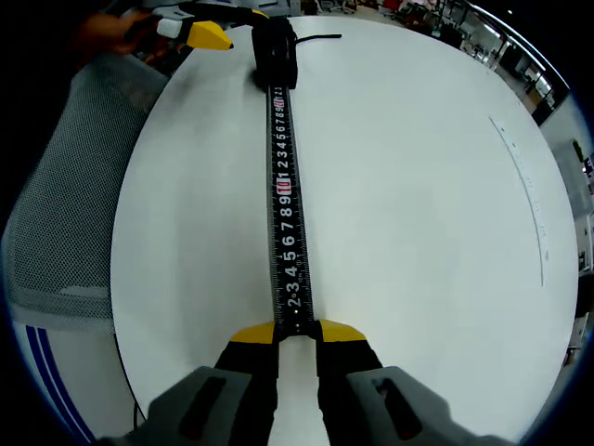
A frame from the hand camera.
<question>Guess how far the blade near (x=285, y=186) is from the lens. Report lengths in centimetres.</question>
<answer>13.4 centimetres</answer>
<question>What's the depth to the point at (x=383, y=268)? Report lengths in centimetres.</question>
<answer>13.3 centimetres</answer>
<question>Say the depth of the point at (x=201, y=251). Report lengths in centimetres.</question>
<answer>14.2 centimetres</answer>
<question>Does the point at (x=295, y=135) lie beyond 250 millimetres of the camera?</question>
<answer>No</answer>
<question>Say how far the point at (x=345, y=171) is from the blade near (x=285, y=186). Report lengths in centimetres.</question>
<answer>5.4 centimetres</answer>
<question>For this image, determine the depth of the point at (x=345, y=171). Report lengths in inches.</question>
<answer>6.0 inches</answer>
